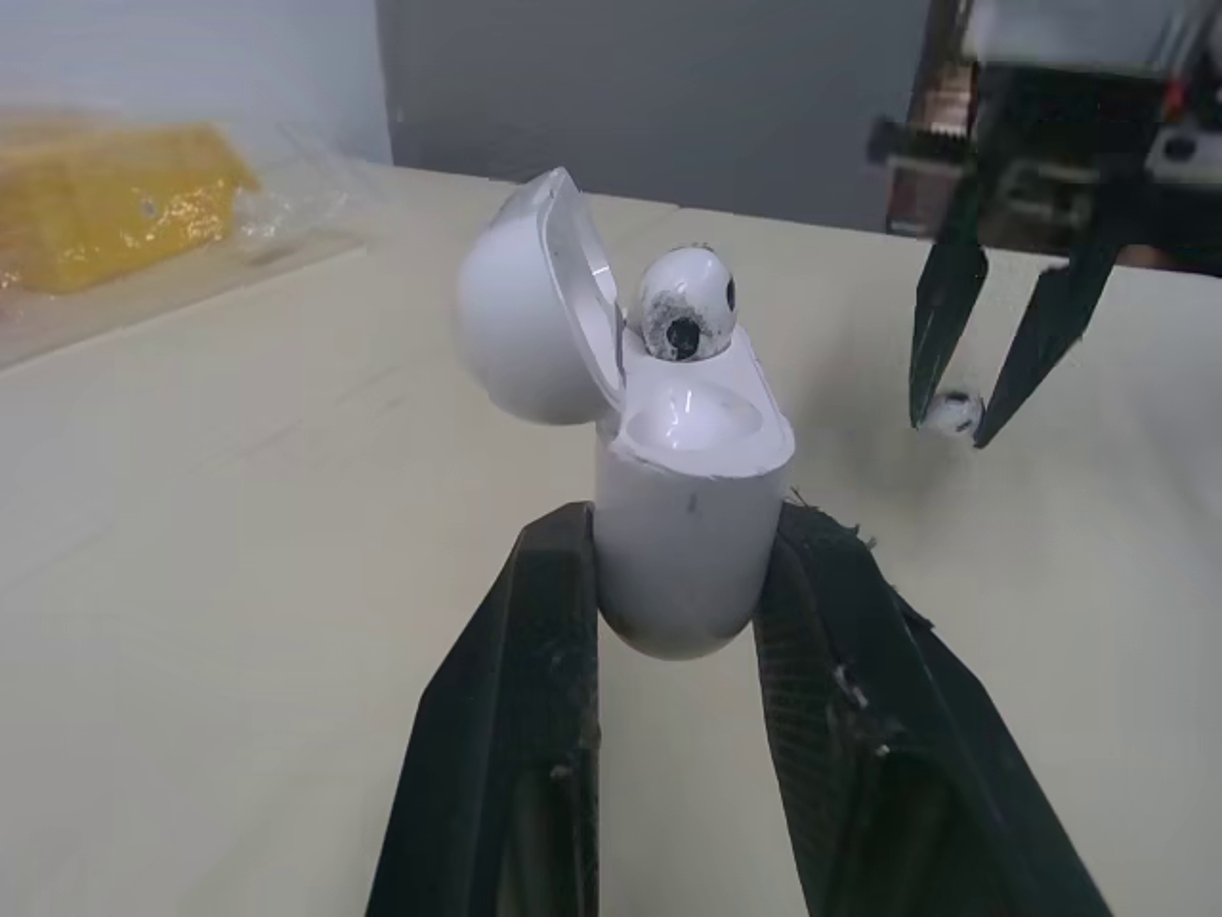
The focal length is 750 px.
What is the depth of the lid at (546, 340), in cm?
7.6
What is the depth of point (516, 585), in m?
0.073
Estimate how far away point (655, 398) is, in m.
0.075
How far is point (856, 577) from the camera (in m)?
0.073
